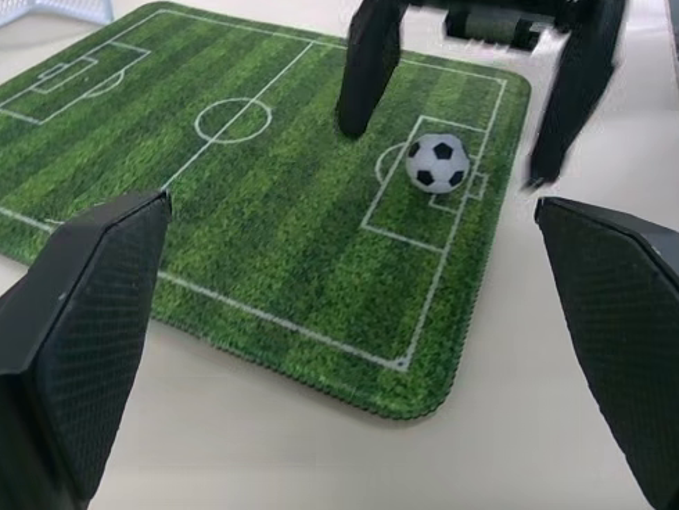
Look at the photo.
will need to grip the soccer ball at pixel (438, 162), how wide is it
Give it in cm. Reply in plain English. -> To fit around the soccer ball at pixel (438, 162), the fingers should spread 2.3 centimeters.
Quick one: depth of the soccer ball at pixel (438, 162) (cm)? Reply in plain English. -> Relative to the camera, the soccer ball at pixel (438, 162) sits at a depth of 19.1 centimeters.
